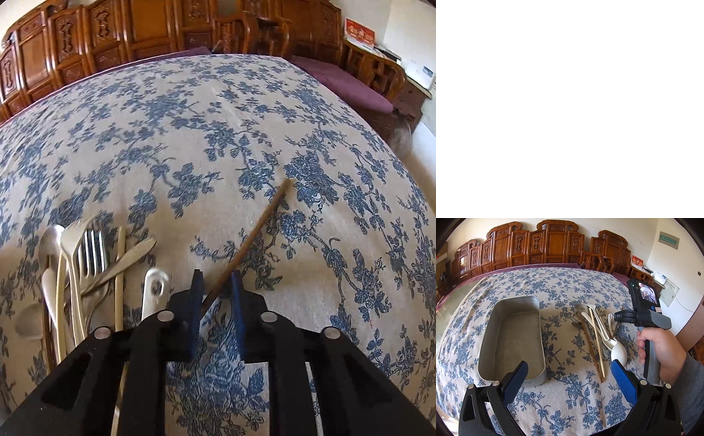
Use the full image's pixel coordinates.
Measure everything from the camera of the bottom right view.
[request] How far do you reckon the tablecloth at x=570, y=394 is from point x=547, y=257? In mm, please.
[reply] 1333 mm
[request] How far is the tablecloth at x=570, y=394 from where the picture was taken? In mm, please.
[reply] 162 mm
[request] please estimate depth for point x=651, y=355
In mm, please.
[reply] 146 mm
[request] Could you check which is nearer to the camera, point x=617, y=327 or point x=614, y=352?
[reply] point x=614, y=352
